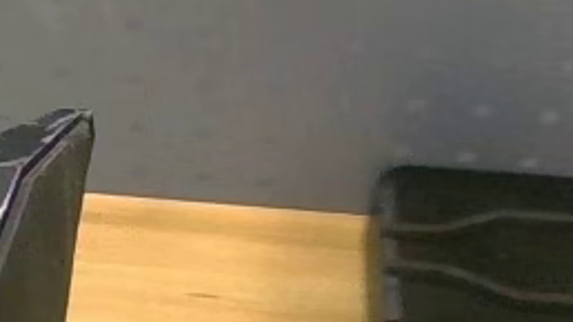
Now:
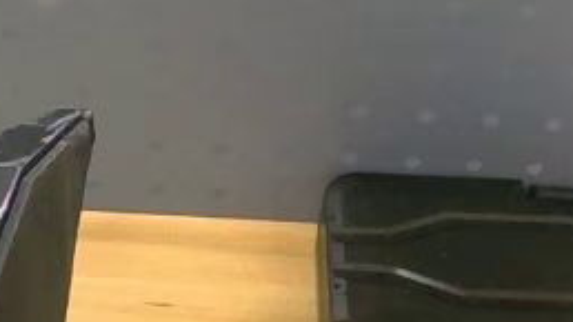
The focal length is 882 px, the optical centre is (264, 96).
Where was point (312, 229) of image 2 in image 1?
[363, 222]
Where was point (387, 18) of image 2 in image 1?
[450, 11]
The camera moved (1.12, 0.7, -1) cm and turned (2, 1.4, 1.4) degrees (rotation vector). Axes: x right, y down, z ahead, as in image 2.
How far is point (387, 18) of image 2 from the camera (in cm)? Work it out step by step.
In image 1: (450, 11)
Lens distortion: small
With the camera's turn undone = (450, 11) rotated by (-2, -1.4, -1.4) degrees = (425, 38)
Disparity in x = 425 - 387 = 38 px
Pixels from centre = 425 - 264 = 161 px
Depth = (focal length × move right - pixels from centre × move ahead) / disparity = (882 × 1.12 - 161 × (-1)) / 38 = (987.84 - (-161)) / 38 = 1148.84 / 38 = 30.2 cm
